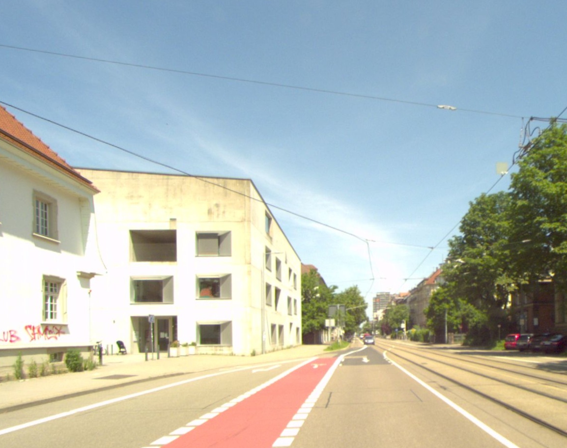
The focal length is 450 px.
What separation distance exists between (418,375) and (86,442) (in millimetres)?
11900

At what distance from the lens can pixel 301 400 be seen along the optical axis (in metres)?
11.0

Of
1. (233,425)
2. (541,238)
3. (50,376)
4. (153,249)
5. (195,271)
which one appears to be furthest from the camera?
(153,249)

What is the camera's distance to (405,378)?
1486 cm

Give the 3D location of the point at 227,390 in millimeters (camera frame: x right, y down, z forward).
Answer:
(-1774, 5230, 14188)

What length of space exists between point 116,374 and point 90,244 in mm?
5840

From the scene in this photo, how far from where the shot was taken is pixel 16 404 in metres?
12.5

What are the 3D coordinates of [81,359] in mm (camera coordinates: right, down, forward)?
(-8179, 5734, 20087)

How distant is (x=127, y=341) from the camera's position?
36.8 m

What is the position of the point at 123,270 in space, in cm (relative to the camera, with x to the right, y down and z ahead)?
(-1166, 387, 3747)

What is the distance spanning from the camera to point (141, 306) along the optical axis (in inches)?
1442

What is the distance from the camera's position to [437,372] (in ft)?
54.0

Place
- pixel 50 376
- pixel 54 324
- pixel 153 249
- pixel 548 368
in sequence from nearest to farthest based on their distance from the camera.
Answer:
pixel 548 368 → pixel 50 376 → pixel 54 324 → pixel 153 249

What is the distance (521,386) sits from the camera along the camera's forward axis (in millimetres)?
11351

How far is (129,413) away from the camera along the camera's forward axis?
10.5 m

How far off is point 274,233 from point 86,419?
117 ft

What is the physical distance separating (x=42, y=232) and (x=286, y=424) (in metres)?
15.2

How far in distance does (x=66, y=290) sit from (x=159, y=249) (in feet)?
73.4

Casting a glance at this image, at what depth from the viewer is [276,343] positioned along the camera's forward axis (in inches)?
1727

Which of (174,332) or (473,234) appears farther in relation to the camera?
(473,234)

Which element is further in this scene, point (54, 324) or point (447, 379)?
point (54, 324)

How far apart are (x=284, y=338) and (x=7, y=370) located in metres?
34.0

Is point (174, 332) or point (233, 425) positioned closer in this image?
point (233, 425)
